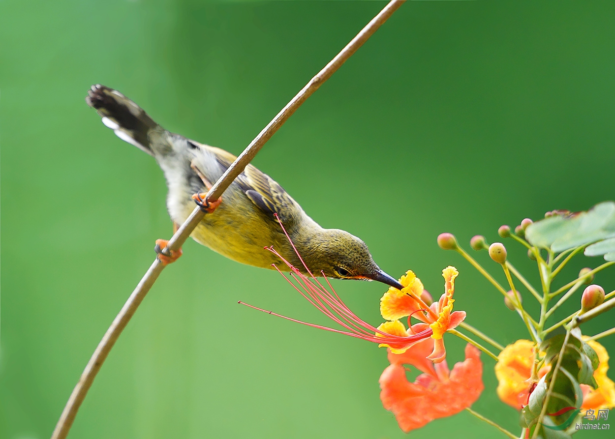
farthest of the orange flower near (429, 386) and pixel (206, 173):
Pixel (206, 173)
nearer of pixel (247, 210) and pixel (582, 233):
Pixel (582, 233)
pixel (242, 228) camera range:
31 centimetres
